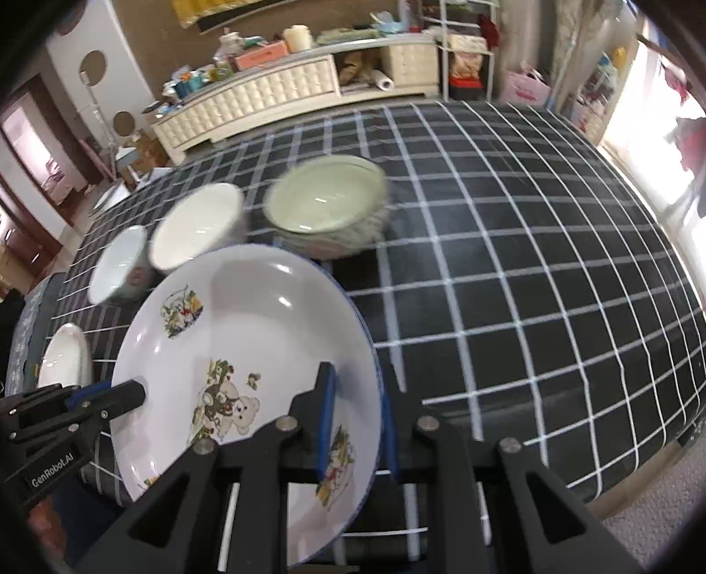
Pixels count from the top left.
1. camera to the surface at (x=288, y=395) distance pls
13.1 cm.
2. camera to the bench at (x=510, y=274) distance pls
21.3 cm.
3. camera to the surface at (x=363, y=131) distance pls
36.8 cm.
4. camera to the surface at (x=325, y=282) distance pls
12.9 cm.
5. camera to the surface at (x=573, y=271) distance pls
20.2 cm.
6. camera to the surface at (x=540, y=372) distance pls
16.6 cm.
